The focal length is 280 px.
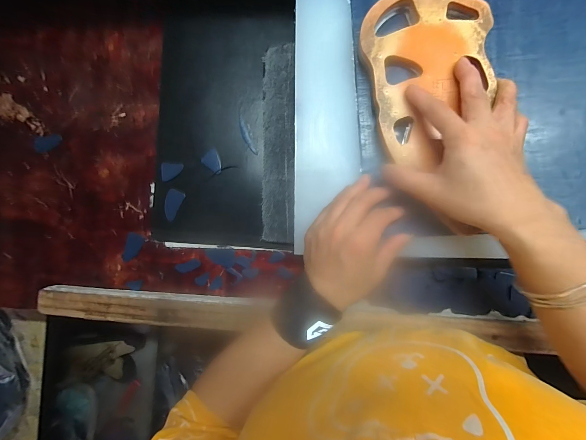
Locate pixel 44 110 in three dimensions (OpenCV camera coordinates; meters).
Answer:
(-0.344, -0.152, 0.387)

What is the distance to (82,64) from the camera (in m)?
0.383

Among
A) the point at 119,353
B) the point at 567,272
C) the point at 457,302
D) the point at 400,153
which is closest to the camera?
the point at 567,272

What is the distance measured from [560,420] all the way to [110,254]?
45.5 centimetres

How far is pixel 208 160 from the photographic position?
35.3 cm

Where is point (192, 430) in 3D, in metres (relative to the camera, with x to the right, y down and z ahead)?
(-0.092, 0.193, 0.256)

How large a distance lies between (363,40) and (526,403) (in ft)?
1.019

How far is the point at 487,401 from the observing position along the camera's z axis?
6.75 inches

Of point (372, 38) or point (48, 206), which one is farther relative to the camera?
point (48, 206)

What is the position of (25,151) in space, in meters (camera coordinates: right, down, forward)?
(-0.368, -0.095, 0.385)

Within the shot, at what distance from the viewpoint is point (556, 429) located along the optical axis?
155 millimetres

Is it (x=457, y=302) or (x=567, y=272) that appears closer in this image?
(x=567, y=272)

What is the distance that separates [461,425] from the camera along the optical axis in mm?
164

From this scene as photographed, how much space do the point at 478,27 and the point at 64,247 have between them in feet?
1.790

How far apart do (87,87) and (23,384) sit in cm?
65.9

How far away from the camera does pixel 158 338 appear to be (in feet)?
3.577

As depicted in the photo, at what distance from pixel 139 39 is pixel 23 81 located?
18.3 centimetres

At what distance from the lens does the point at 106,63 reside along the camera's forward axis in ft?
1.254

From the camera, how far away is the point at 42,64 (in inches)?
15.32

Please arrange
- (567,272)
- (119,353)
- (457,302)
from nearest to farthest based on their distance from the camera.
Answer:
(567,272) < (457,302) < (119,353)

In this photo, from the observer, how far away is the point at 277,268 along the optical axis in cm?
35.3

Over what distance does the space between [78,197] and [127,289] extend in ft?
0.476

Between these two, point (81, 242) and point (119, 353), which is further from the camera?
point (119, 353)
